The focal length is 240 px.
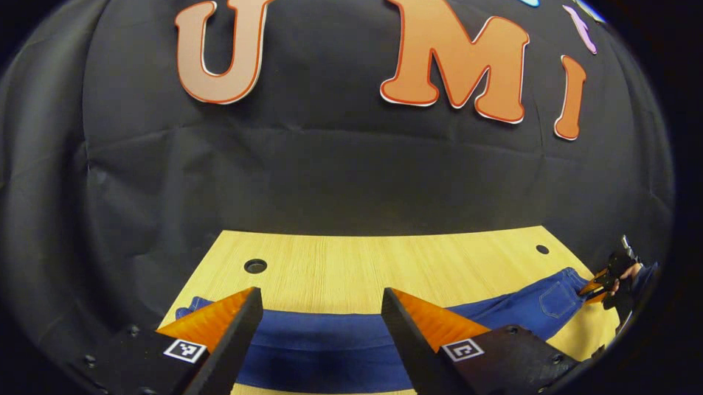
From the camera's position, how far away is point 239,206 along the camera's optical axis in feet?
1.456

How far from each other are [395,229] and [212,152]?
0.408m

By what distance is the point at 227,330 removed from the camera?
0.082 metres

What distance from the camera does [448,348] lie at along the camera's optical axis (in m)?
0.069

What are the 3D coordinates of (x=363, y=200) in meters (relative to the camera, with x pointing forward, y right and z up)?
(0.450, 0.023, -0.006)

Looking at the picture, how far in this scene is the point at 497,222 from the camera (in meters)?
0.529

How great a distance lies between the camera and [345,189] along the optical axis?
1.428 feet

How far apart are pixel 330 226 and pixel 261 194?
15.8 cm

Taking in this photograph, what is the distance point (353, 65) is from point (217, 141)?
283mm

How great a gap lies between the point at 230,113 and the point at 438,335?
0.427m

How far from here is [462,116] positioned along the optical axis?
1.208 feet

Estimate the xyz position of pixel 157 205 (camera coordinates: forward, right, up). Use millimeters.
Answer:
(407, -441, -24)

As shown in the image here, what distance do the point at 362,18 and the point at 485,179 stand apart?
1.391 ft

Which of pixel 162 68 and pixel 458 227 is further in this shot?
pixel 458 227

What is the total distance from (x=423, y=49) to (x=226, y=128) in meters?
0.367

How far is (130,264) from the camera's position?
44.1 centimetres

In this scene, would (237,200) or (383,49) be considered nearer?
(383,49)

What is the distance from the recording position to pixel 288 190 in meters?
0.431

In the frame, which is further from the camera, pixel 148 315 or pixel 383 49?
pixel 148 315

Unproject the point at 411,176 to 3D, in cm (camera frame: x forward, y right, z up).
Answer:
(42.9, 11.4, 4.4)

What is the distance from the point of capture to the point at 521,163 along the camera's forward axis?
0.439 meters
